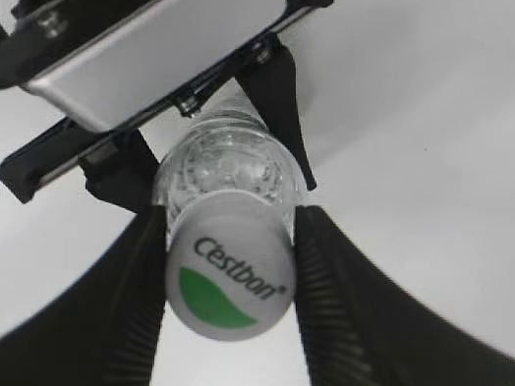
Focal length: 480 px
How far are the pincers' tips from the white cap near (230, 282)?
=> The Euclidean distance from the gripper fingertips to the white cap near (230, 282) is 0.017 m.
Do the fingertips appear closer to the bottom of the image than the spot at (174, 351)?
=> No.
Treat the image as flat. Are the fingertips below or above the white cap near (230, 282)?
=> In the image, the fingertips are above the white cap near (230, 282).
